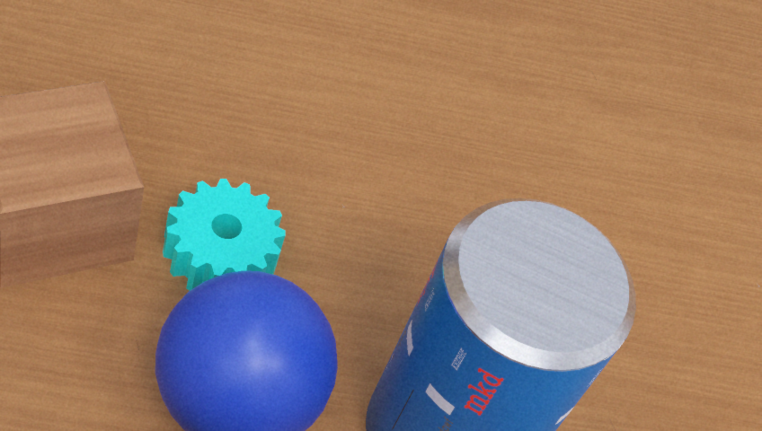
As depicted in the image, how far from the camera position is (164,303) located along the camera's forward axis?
51.8 cm

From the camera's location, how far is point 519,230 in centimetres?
42.4

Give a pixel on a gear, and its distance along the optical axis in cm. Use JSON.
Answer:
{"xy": [221, 233], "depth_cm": 53.9}

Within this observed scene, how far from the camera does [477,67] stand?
63.6cm

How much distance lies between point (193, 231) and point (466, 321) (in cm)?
15.8

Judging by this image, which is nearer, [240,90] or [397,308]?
[397,308]

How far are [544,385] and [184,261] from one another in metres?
0.175

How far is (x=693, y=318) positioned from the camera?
0.576 metres

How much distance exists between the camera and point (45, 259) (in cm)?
49.9

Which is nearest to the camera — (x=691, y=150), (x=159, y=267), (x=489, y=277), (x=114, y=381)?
(x=489, y=277)

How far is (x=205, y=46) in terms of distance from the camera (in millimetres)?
603

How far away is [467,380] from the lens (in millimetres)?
418

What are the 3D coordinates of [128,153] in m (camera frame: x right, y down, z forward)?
(-0.096, -0.023, 0.490)

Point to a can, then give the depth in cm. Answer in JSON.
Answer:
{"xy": [508, 324], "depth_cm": 40.1}

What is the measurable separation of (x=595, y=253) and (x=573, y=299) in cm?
2.1

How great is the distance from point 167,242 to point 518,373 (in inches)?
7.08

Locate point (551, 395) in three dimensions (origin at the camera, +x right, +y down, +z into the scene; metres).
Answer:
(0.055, 0.058, 0.415)

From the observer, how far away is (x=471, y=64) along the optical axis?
2.088 feet

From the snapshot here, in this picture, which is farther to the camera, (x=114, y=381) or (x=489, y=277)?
(x=114, y=381)
